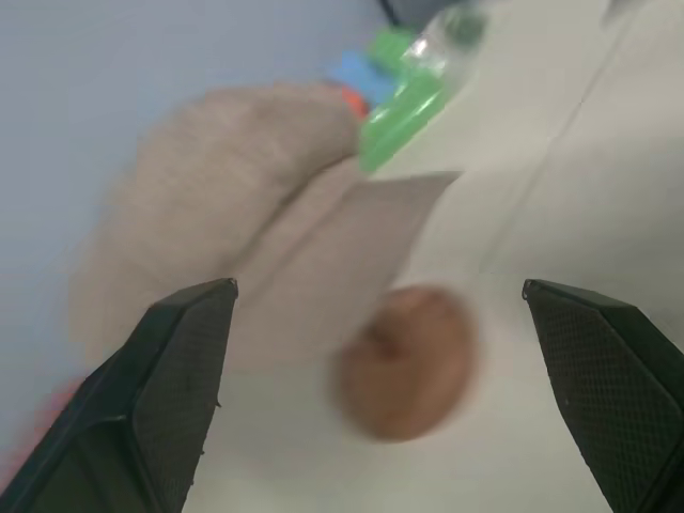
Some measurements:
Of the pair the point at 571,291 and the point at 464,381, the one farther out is the point at 464,381.
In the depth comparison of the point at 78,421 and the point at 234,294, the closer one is the point at 78,421.
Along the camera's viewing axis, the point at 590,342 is 0.078 m out.
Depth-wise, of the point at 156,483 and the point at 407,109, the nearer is the point at 156,483.
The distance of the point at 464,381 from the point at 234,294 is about 0.266 m.
